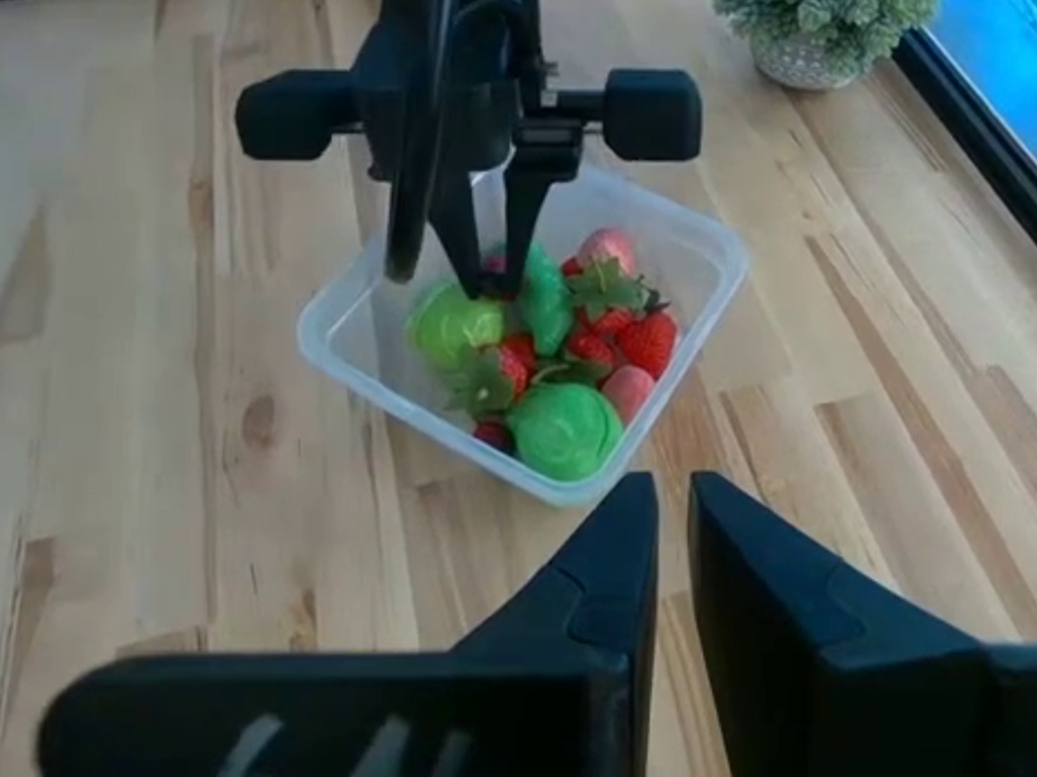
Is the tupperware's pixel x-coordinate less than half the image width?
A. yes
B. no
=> B.
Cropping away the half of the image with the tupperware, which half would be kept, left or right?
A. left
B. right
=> A.
